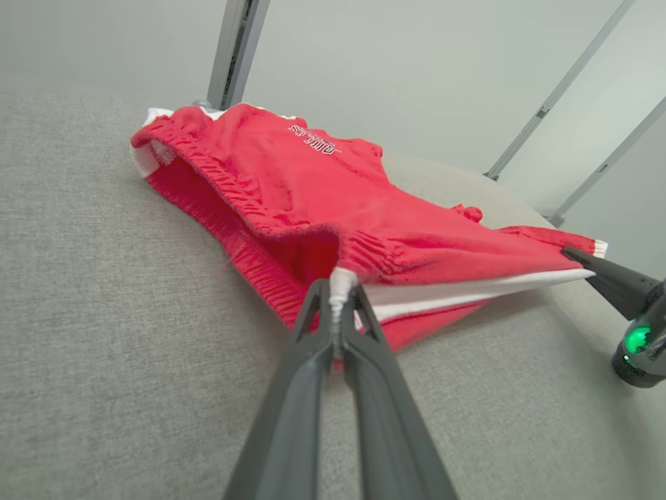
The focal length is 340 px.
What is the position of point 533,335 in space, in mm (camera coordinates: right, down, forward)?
(169, 72, 277)

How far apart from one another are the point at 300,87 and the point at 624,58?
1026mm

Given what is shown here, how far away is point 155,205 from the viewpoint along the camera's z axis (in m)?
0.20

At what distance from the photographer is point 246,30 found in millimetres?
604

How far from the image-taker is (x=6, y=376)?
4.38 inches

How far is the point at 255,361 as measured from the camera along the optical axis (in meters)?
0.15

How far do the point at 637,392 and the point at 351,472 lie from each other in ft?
1.06

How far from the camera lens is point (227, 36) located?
59.6 centimetres

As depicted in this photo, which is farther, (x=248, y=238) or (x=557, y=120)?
(x=557, y=120)

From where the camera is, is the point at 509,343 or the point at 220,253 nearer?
the point at 220,253

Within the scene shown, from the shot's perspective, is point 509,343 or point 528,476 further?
point 509,343

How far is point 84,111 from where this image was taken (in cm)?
24.5

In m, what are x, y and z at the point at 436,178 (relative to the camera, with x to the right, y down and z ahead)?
(0.151, -0.105, 0.497)

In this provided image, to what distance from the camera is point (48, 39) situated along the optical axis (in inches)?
19.33

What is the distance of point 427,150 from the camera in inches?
39.70

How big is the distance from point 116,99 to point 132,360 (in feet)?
0.79

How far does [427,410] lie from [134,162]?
0.22m

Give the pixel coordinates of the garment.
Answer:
[316, 194]
